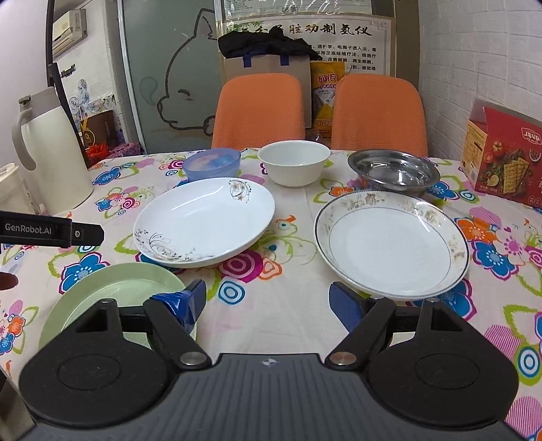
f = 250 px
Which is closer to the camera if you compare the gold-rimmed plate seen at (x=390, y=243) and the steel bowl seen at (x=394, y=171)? gold-rimmed plate
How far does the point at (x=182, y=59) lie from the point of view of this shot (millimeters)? 1291
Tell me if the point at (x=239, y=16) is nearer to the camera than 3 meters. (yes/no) Yes.
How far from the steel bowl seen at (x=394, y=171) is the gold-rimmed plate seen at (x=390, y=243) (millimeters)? 160
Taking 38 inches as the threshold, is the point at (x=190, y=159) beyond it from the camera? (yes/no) No.
